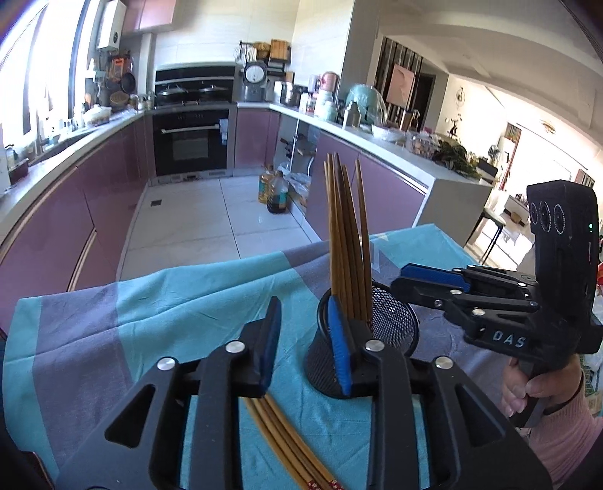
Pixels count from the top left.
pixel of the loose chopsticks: (286, 437)
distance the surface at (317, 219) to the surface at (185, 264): 89 centimeters.
